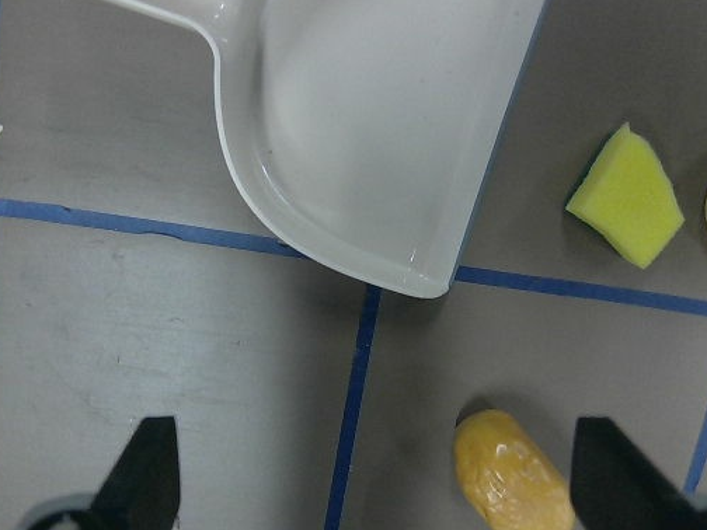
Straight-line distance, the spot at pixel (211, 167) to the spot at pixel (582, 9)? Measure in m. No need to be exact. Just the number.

0.23

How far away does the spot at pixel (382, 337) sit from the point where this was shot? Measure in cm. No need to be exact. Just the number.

41

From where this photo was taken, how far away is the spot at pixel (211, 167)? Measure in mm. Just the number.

386

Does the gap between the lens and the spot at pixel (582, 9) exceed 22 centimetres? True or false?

True

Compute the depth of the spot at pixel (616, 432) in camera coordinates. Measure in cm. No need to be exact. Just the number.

13

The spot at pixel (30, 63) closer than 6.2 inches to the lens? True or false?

False

